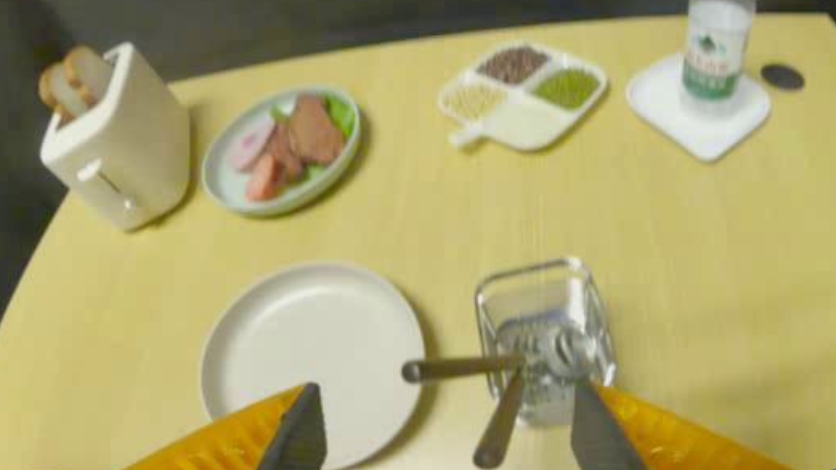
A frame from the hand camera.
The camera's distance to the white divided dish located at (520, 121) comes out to 0.547m.
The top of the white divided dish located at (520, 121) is 0.016m above the table.
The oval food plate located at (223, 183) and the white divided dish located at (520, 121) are 0.357m apart.
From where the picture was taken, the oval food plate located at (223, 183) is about 0.589m away.
